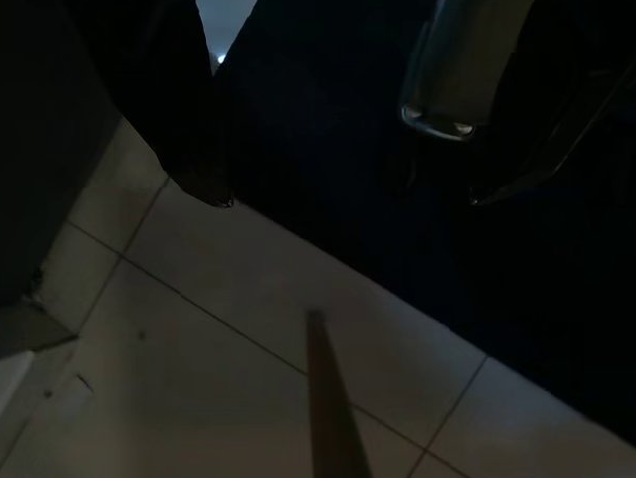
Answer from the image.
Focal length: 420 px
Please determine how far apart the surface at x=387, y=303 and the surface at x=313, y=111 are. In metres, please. I get 0.316 metres.
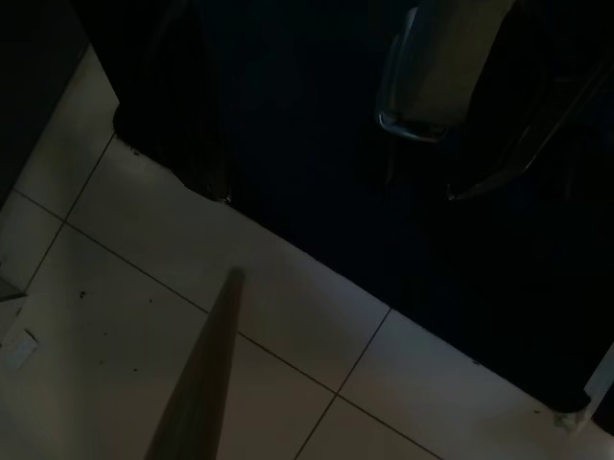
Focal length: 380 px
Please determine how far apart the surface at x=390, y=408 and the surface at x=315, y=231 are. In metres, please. I get 0.329 metres.
